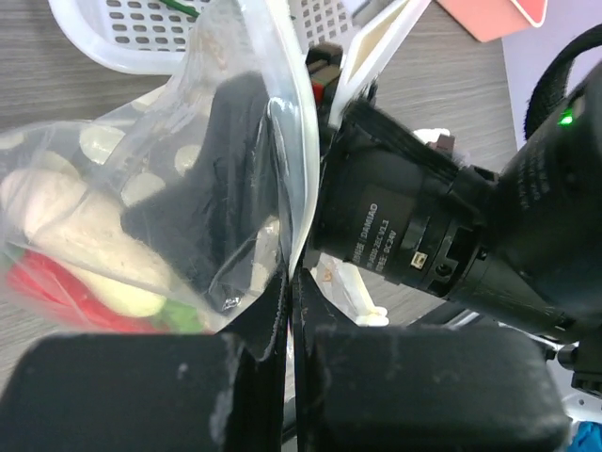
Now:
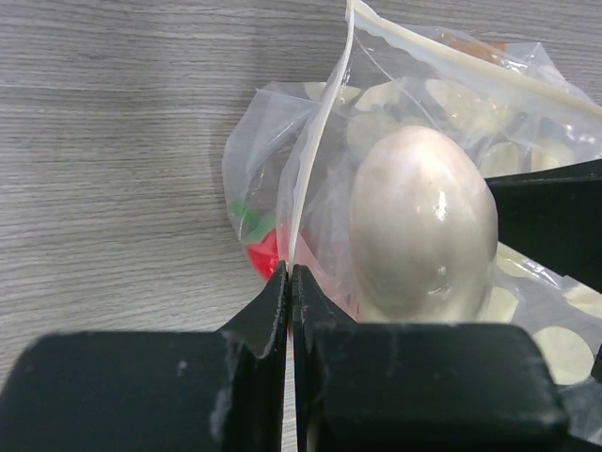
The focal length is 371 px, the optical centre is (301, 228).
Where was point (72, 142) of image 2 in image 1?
out of view
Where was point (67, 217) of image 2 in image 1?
out of view
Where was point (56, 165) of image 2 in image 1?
out of view
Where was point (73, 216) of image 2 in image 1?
out of view
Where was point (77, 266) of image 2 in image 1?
out of view
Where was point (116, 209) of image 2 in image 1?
out of view
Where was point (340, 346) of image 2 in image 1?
on the gripper
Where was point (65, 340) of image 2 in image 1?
on the gripper
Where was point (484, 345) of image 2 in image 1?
on the gripper
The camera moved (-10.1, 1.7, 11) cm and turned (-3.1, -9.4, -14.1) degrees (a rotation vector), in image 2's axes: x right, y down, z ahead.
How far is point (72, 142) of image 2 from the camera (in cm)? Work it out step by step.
Same point in image 1: out of view, so can't triangulate
Depth by eye ≈ 17.0 cm
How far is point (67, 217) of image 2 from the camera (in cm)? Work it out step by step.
Same point in image 1: out of view, so can't triangulate
Depth by eye ≈ 17.4 cm
